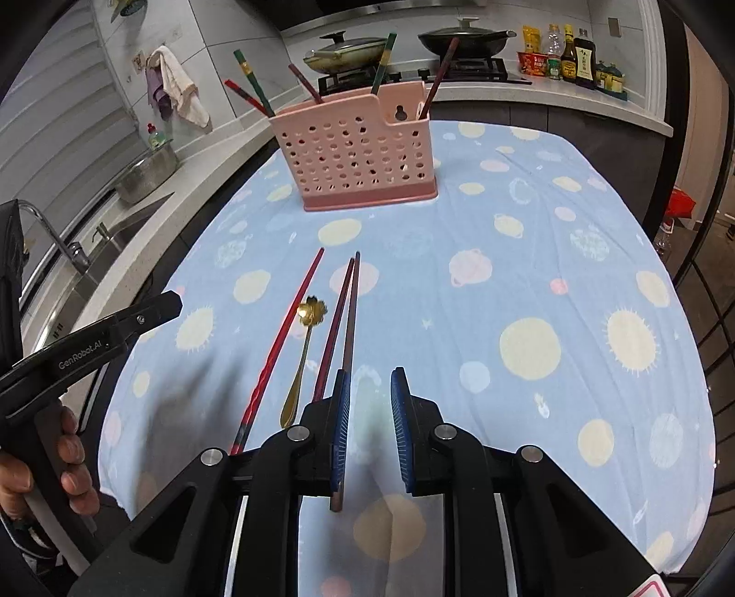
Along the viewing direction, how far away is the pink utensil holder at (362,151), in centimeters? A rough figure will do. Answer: ~29 centimeters
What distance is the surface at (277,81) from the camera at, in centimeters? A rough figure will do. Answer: ~86 centimeters
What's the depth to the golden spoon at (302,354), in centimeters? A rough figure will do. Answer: ~23 centimeters
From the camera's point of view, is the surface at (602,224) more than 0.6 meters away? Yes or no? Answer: no
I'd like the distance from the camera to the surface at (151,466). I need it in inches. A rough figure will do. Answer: ~7 inches
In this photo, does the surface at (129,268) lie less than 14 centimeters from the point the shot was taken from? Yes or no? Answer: no
